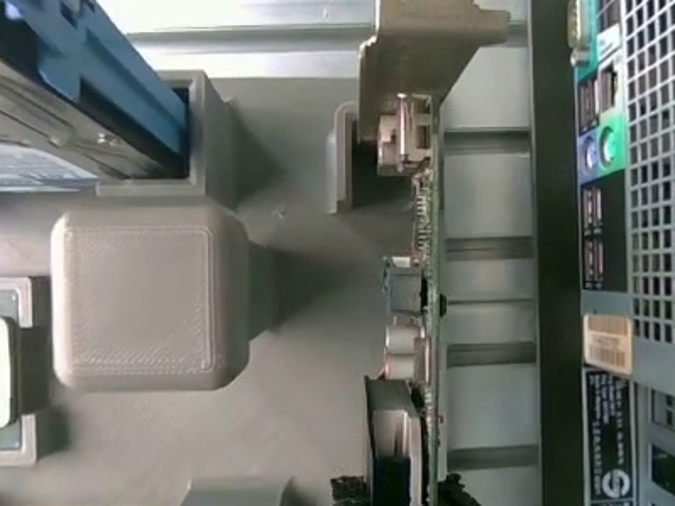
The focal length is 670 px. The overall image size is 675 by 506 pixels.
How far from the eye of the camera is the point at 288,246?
0.803ft

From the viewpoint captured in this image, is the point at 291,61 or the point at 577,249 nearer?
the point at 577,249

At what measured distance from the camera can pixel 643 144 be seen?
0.183 metres

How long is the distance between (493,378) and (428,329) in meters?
0.115

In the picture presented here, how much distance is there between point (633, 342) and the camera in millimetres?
189

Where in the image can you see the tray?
(286, 442)

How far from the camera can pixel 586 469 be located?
0.229 meters

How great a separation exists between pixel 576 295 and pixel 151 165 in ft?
0.482

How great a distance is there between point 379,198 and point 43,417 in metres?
0.142

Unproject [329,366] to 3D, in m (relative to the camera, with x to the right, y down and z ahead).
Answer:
(-0.003, 0.042, 0.243)

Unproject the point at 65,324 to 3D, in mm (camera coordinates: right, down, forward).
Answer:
(-42, 11, 105)

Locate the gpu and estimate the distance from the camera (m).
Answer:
(408, 374), 0.153 m

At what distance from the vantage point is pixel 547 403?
23.1 centimetres

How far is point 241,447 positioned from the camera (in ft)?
0.795

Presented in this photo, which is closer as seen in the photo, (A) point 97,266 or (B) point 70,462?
(A) point 97,266

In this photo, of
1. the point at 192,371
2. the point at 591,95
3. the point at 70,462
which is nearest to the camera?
the point at 192,371

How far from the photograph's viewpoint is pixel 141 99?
0.554 feet

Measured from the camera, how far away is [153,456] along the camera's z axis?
24.2cm

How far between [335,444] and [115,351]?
0.153 metres
